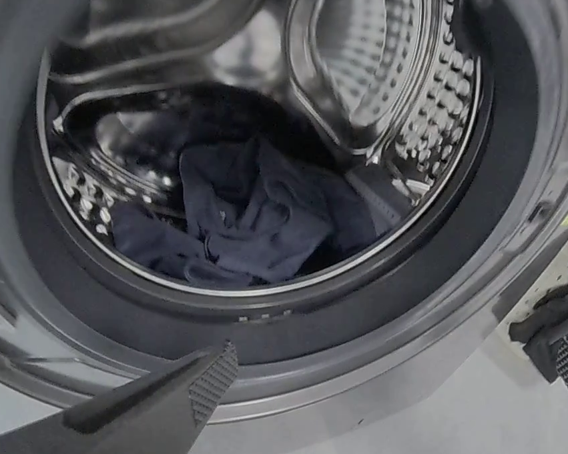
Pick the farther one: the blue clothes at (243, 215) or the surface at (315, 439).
The surface at (315, 439).
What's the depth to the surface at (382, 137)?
49.5 cm.
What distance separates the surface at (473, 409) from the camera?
55.8 cm.
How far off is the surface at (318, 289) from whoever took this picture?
32.6 cm.
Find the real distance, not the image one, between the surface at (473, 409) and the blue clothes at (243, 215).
55.4 cm.
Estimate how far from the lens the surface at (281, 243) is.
38.7 cm.
